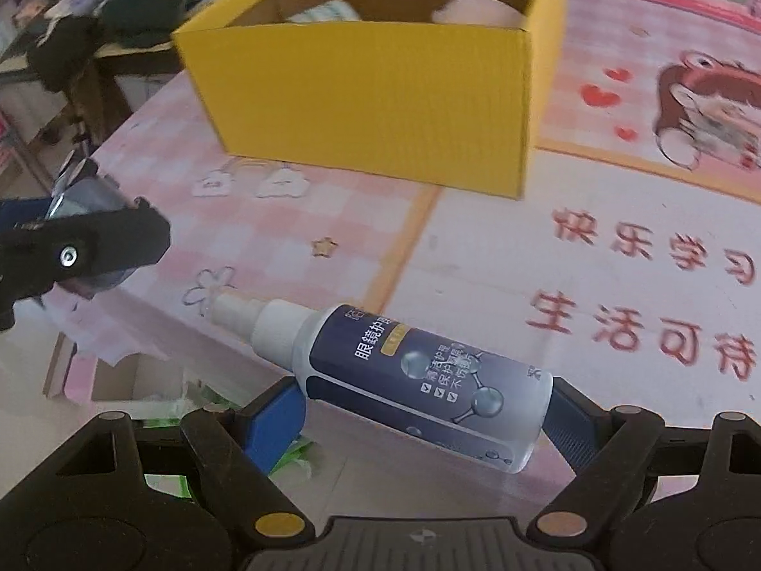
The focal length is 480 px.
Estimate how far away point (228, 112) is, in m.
0.319
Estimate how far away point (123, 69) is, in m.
0.575
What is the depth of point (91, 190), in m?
0.137
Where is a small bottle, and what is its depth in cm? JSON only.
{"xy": [462, 399], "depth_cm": 11.5}
